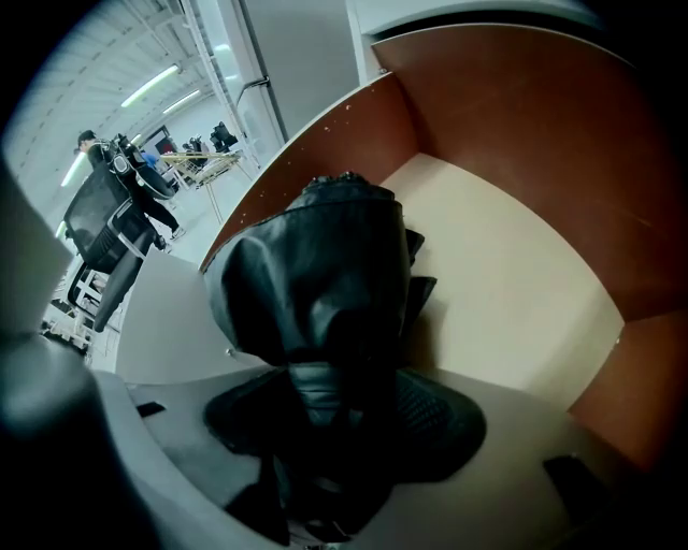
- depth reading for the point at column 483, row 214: 106 mm
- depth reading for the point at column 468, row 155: 104 mm
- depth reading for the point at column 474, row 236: 107 mm
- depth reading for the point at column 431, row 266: 121 mm
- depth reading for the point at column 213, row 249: 129 mm
